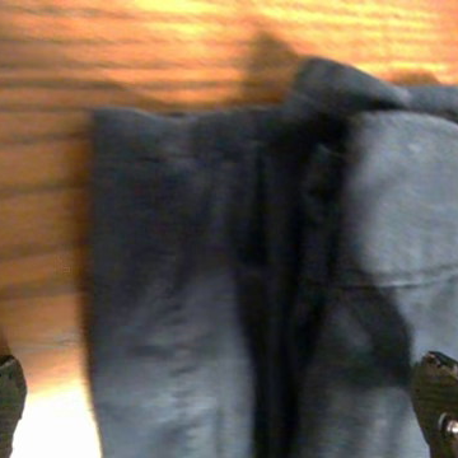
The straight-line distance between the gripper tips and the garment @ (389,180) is 7.6 cm.
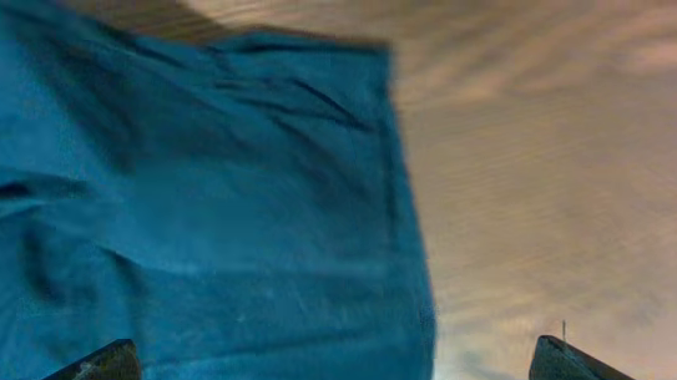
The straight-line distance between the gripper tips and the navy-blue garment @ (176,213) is 23.1 cm.
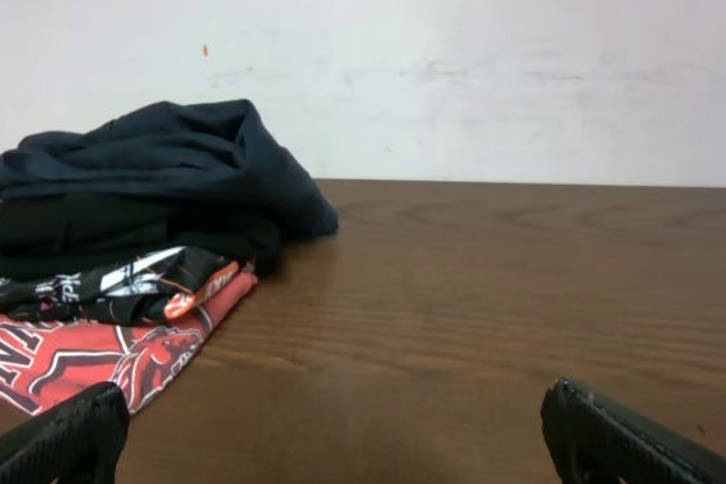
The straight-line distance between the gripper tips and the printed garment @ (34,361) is 28.0 cm.
